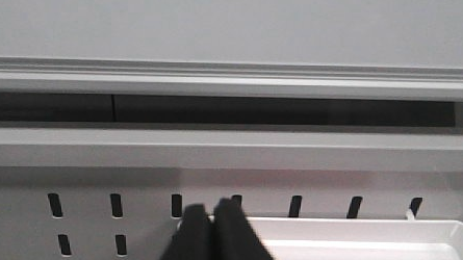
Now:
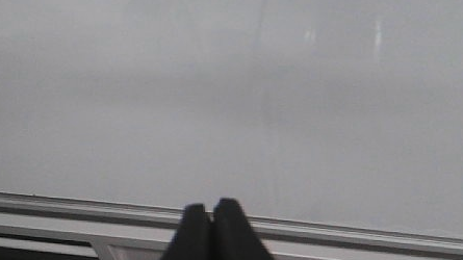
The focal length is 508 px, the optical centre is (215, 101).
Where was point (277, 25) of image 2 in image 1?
out of view
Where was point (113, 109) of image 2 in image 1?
out of view
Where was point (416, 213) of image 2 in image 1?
[307, 17]
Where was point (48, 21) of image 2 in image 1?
out of view
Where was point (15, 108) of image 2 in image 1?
out of view
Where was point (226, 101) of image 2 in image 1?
out of view
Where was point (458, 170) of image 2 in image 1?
out of view
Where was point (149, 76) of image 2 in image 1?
out of view
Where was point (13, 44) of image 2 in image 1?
out of view
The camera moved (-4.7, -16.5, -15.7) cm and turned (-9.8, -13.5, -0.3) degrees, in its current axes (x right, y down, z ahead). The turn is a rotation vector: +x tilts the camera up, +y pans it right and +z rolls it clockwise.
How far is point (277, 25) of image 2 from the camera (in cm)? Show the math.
Match in image 1: out of view, so can't triangulate
Depth ≈ 28.0 cm
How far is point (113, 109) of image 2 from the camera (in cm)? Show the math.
Match in image 1: out of view, so can't triangulate
Depth ≈ 35.2 cm
